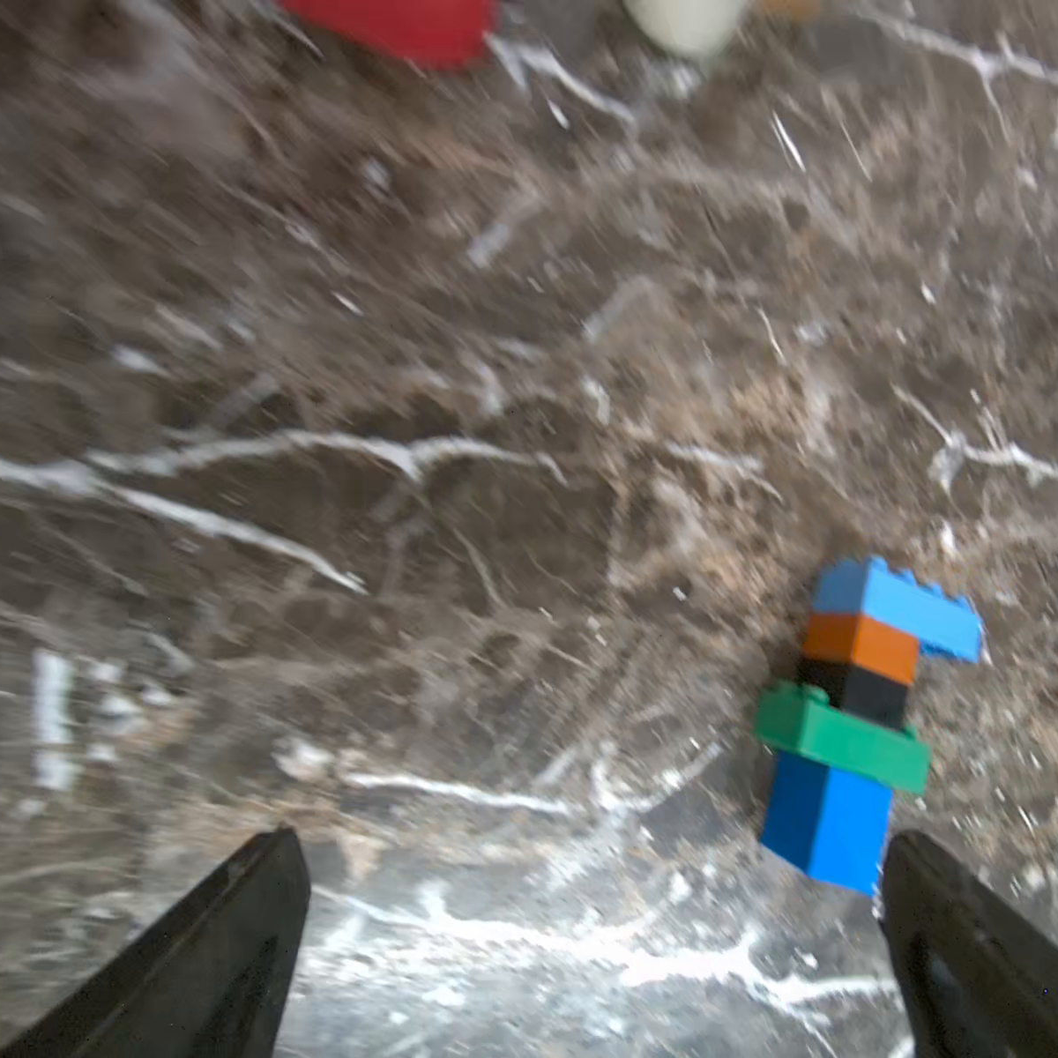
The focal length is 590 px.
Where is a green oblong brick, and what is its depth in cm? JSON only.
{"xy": [802, 725], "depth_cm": 23.0}
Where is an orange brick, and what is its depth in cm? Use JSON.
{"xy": [844, 637], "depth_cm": 24.5}
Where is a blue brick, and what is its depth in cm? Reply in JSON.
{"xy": [826, 821], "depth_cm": 22.7}
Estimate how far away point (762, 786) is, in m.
0.255
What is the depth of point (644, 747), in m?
0.239
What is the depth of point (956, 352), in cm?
31.7
